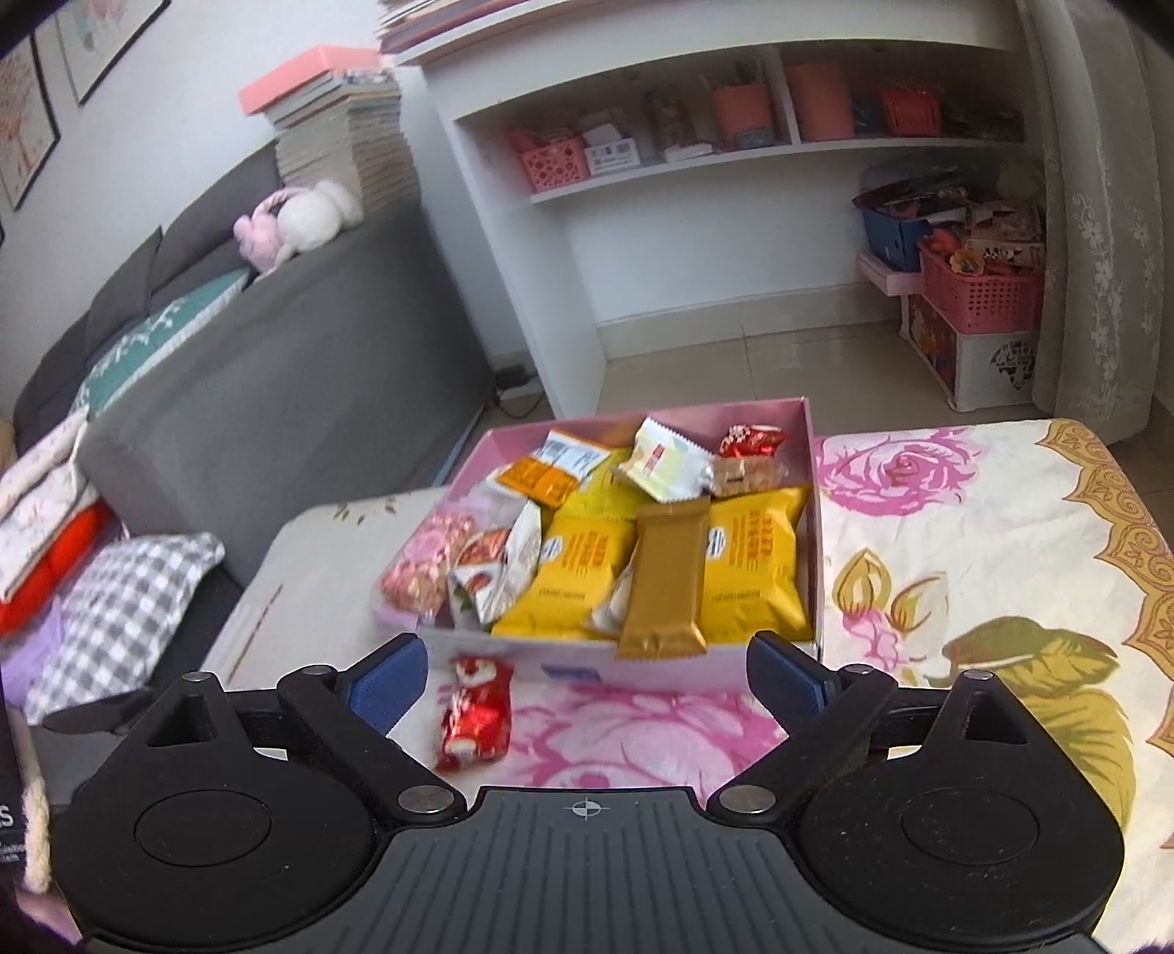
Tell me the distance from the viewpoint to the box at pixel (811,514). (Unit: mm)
Around 281 mm.
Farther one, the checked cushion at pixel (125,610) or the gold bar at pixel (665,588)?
The checked cushion.
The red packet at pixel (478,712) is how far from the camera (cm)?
Around 27.0 cm.
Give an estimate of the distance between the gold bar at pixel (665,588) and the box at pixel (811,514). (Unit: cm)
Around 9.5 cm.
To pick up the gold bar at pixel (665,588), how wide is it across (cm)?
Around 3.5 cm.
